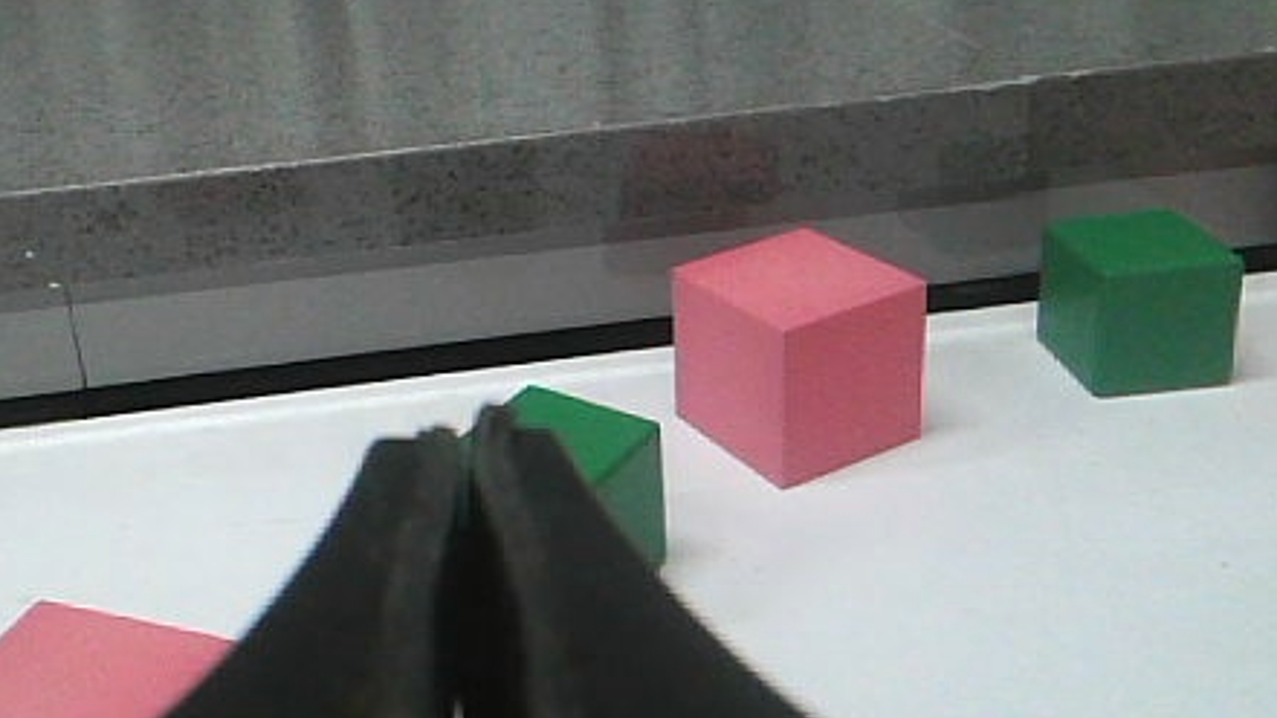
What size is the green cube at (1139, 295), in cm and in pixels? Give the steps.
Physical size ~ 6.6 cm
Opposite edges: (1139, 212), (1139, 392)
Apparent size = 392 - 212 = 180 px
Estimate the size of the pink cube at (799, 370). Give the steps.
Physical size ~ 9.2 cm
Opposite edges: (799, 230), (799, 482)
Apparent size = 482 - 230 = 252 px
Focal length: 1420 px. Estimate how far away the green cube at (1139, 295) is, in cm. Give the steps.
Distance from the camera = focal length * physical size / apparent size = 1420 * 6.6 / 180 = 52.1 cm
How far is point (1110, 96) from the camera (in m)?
0.544
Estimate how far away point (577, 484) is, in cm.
10.7
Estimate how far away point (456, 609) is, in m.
0.104
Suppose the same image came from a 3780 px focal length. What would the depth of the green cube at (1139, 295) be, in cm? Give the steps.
Distance from the camera = focal length * physical size / apparent size = 3780 * 6.6 / 180 = 138.6 cm
